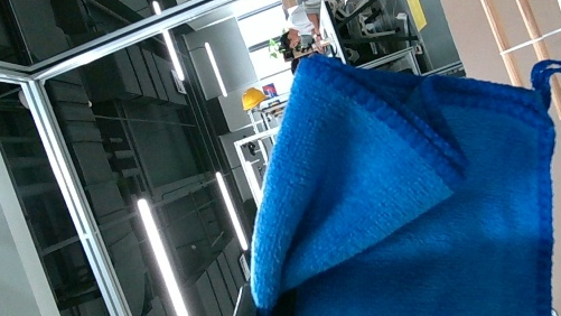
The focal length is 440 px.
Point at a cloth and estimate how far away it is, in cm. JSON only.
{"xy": [404, 213], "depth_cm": 14.3}
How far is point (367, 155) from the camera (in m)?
0.143
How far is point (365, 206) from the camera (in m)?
0.143
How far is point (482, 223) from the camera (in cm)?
15.5
